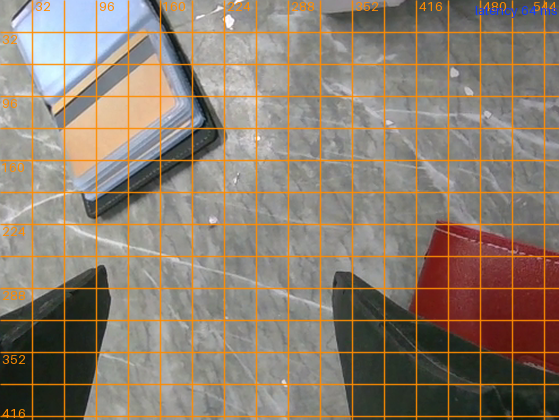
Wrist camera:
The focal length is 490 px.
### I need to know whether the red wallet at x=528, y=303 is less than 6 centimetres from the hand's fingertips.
no

